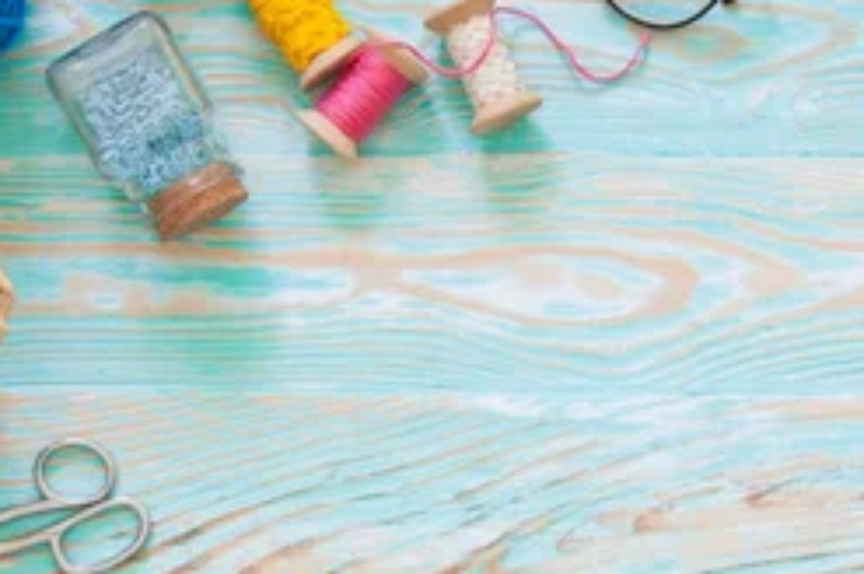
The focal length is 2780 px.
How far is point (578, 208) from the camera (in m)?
1.026
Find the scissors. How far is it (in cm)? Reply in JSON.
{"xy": [15, 544], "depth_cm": 101.5}
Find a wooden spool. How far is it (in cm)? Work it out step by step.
Pixel: (491, 110)
Endpoints: (456, 1), (508, 124)
Apparent size = √((508 − 456)² + (124 − 1)²) = 134 px
True size ≈ 4.8 cm
Distance from the camera = focal length × true size / apparent size = 2780 × 4.8 / 134 = 99.6 cm
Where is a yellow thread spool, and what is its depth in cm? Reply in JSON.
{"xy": [299, 15], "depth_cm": 99.9}
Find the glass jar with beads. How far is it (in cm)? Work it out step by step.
Pixel: (148, 124)
Endpoints: (96, 36), (211, 222)
Apparent size = √((211 − 96)² + (222 − 36)²) = 219 px
True size ≈ 7.9 cm
Distance from the camera = focal length × true size / apparent size = 2780 × 7.9 / 219 = 100.3 cm
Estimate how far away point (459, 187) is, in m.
1.025
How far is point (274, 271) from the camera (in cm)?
102.4
